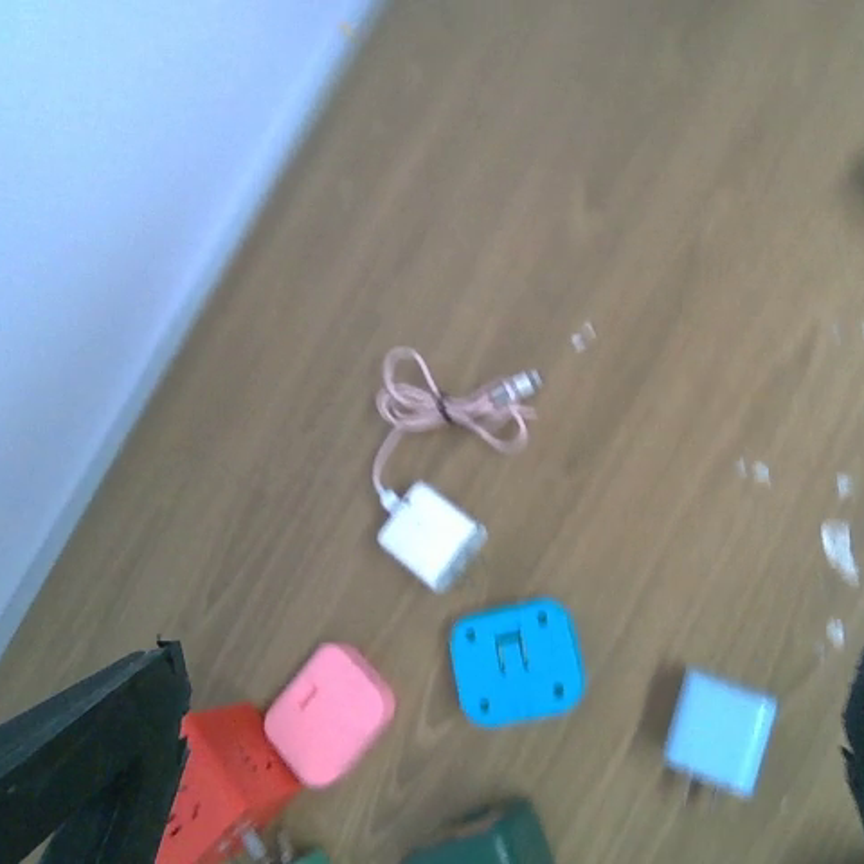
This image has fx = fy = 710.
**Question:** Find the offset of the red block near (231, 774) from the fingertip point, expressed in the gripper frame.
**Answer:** Left by 138 mm; down by 230 mm; forward by 172 mm

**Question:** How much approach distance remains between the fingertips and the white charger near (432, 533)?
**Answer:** 249 mm

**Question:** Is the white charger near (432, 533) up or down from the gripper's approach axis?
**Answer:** Down

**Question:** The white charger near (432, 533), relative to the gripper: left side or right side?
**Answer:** Left

